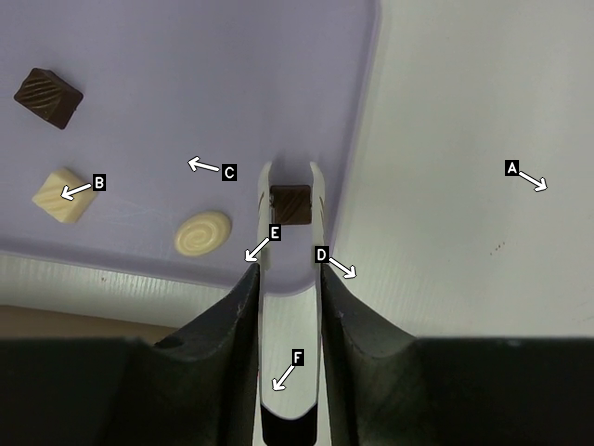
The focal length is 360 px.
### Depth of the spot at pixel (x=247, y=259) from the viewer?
Depth: 0.251 m.

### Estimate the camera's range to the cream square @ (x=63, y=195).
I'd say 0.222 m.

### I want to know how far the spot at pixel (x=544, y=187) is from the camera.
About 0.263 m from the camera.

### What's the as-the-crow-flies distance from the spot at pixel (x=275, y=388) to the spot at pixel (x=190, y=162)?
They're about 0.174 m apart.

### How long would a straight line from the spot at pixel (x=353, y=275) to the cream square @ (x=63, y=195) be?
They're about 0.196 m apart.

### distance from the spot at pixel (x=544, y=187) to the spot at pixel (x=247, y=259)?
Looks like 0.222 m.

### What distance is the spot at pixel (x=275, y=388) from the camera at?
Close to 0.268 m.

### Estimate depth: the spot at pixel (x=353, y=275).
About 0.260 m from the camera.

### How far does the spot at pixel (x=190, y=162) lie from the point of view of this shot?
I'd estimate 0.240 m.

